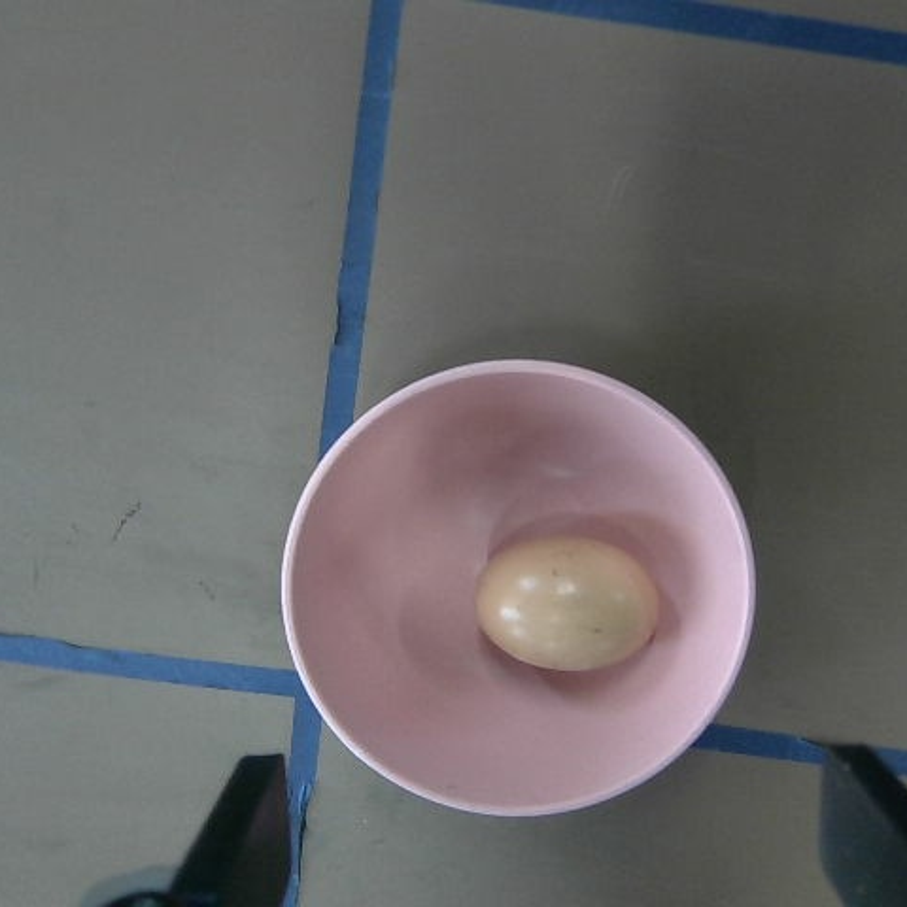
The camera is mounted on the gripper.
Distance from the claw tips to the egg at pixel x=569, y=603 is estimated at 4 in.
